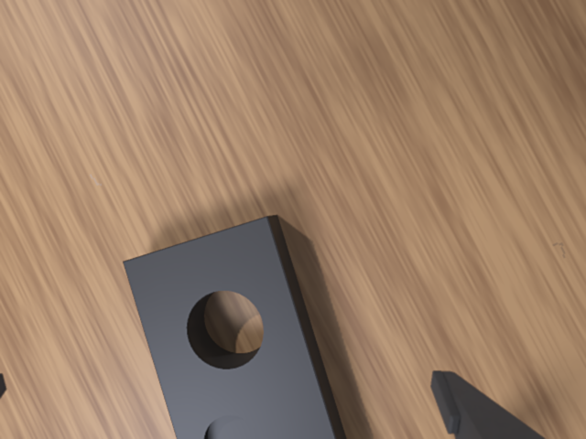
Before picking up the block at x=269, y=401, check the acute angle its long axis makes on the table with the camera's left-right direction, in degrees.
73°.

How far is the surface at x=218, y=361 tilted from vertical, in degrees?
0°.

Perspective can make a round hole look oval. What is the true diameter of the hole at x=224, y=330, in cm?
3.1 centimeters.

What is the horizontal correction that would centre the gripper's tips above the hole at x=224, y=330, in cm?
2.7 centimeters.

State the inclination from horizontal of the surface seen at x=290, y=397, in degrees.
0°.

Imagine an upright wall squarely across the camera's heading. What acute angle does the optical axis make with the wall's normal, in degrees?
81°.

